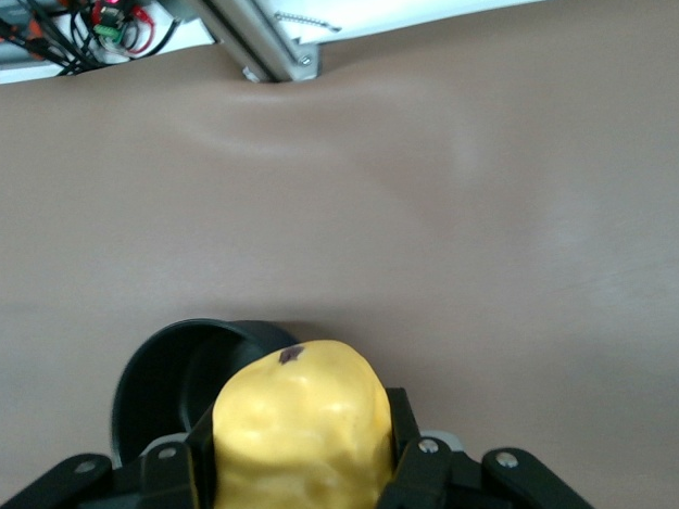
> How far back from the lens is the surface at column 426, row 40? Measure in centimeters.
I'd estimate 38.9 cm.
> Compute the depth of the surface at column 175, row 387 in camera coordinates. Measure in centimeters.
40.1 cm or so.
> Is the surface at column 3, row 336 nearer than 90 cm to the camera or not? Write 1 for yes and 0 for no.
1
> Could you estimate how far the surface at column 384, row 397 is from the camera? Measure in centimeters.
13.0 cm or so.
